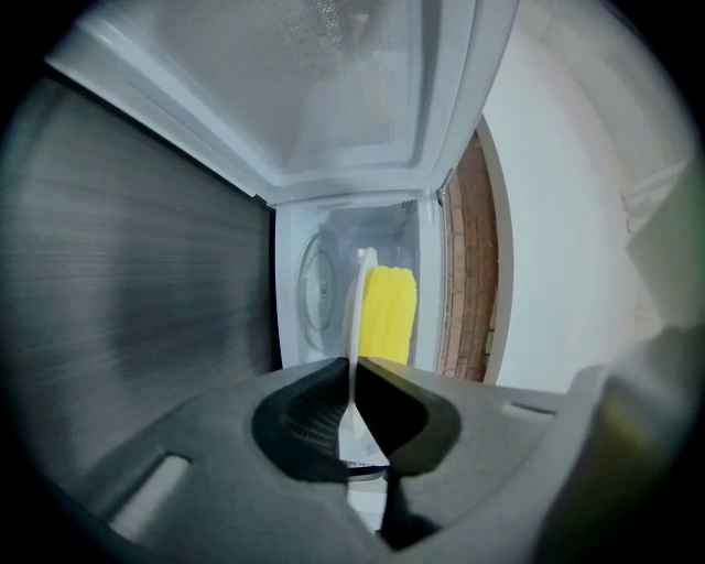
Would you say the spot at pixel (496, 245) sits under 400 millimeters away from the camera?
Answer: No.
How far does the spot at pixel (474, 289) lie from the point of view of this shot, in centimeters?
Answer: 59.2
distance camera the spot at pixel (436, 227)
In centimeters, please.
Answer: 18.2
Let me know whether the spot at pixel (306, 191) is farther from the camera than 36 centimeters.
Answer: No.
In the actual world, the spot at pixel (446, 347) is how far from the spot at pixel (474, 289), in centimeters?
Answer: 27.3
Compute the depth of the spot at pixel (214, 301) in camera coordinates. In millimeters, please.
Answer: 137
